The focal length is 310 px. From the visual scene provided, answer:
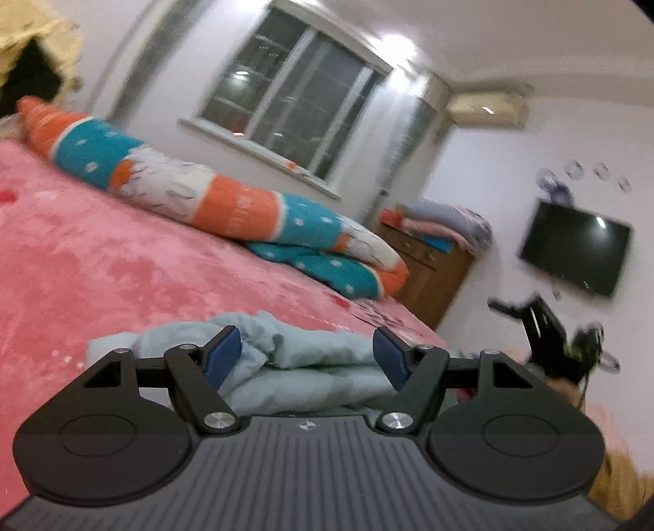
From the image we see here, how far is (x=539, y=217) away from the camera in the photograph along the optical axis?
1.38 m

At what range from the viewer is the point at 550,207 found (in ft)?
4.38

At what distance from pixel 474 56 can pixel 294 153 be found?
1.71 meters

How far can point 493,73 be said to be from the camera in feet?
5.77

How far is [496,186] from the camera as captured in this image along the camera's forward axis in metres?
1.82

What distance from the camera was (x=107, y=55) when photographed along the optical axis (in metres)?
1.36

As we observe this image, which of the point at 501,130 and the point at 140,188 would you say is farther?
the point at 501,130

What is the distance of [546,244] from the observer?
130.2cm

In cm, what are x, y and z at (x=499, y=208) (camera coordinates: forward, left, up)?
(176.0, -125.8, 32.3)

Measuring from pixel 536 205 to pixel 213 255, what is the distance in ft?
5.73

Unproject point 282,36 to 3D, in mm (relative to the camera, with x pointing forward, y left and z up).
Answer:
(2044, 258, 1848)

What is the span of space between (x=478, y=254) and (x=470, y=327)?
1.524 feet

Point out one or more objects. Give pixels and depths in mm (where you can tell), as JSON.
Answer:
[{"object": "dresser", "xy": [433, 273], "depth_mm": 1789}, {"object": "pale blue garment", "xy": [310, 360]}, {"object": "television", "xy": [576, 257]}, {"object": "pink bed", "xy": [102, 261], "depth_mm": 410}]

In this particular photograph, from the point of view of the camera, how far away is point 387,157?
2469mm

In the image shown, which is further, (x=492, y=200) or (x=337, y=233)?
(x=492, y=200)

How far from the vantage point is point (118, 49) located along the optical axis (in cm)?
143.1

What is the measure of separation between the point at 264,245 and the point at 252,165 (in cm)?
152.9

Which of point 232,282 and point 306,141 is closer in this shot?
point 232,282
